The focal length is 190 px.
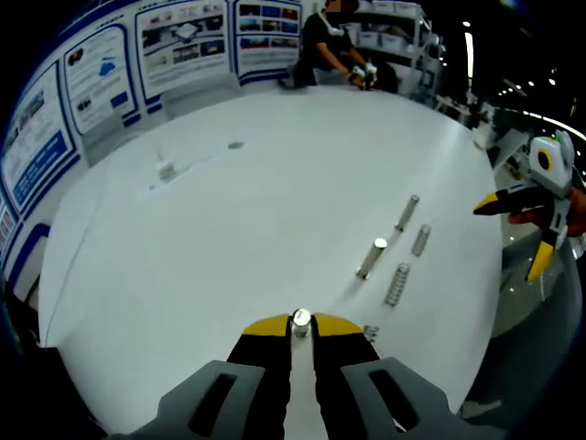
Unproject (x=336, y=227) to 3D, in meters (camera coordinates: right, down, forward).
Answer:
(0.053, 0.004, 0.251)

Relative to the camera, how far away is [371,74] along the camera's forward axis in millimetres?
1075

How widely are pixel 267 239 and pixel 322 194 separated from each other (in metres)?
0.11

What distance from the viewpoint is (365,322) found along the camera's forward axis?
169 millimetres

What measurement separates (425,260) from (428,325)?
8.9 centimetres

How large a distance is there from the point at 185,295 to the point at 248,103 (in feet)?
2.70

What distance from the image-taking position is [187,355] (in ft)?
0.46

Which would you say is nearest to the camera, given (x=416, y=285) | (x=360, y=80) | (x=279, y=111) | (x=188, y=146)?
(x=416, y=285)

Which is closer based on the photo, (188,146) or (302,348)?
(302,348)

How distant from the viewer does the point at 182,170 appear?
0.35 metres

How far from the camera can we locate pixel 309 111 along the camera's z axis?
1.984 ft

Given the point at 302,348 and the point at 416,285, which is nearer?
the point at 302,348

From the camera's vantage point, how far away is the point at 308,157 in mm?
370

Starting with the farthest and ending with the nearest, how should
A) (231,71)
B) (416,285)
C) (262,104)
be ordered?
(231,71)
(262,104)
(416,285)

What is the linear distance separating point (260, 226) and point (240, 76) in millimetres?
2233

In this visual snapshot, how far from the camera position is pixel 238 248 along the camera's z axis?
22.7 centimetres

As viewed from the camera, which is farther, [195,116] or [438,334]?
[195,116]

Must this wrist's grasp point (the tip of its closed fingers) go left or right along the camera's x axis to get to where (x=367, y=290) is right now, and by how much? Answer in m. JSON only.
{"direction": "right", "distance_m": 0.074}

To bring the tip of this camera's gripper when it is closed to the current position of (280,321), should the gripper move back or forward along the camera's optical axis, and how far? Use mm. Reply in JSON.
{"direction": "back", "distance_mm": 20}

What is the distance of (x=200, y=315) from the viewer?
17.0 cm

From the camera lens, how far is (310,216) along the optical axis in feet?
0.86

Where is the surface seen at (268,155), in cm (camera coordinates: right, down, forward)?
(-5.6, -14.1, 37.7)

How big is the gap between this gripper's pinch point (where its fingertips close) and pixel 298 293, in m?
0.08

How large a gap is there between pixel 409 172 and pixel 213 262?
39.8 centimetres

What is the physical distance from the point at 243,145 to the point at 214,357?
41.4 cm

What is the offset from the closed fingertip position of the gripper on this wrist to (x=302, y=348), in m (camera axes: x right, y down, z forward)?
(0.002, 0.056, 0.038)

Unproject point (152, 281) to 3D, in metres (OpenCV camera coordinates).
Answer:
(-0.182, 0.072, 0.189)
